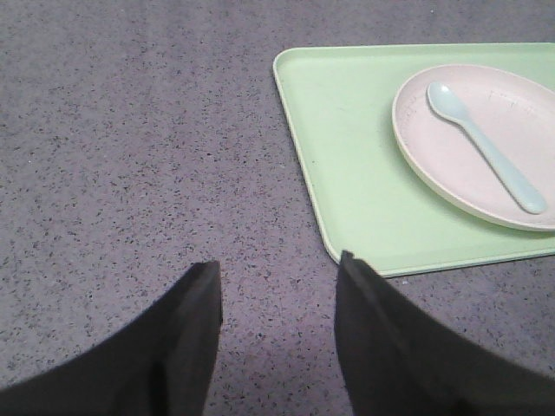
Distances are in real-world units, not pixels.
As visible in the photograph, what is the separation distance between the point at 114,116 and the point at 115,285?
0.163 meters

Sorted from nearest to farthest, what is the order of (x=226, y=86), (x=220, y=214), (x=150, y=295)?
1. (x=150, y=295)
2. (x=220, y=214)
3. (x=226, y=86)

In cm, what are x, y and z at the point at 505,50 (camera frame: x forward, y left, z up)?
(50.2, -26.6, 16.2)

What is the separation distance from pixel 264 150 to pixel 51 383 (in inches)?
12.45

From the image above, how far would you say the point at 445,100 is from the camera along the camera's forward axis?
41.7 cm

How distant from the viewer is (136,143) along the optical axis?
361 mm

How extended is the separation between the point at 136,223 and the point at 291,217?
116 mm

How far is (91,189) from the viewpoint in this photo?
32.8cm

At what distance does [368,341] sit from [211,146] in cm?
29.5

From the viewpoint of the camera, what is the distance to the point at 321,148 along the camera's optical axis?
378mm

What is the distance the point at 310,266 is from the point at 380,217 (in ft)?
0.243

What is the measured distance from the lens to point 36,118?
1.199 ft

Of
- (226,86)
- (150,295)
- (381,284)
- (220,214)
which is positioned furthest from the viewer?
(226,86)

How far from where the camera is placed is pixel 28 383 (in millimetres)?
63

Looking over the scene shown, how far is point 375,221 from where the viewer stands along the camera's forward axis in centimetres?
33.6

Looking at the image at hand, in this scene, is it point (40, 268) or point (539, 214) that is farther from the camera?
point (539, 214)

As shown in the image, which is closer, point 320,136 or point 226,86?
point 320,136

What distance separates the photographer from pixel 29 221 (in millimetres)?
305

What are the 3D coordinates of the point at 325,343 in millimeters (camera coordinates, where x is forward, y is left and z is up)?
(275, -31, -100)

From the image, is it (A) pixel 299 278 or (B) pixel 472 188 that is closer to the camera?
(A) pixel 299 278

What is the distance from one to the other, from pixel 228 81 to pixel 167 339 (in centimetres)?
37.3

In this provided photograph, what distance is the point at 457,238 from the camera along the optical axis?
333mm

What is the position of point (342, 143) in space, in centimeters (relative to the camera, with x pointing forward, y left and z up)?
(38.5, -5.9, 4.1)
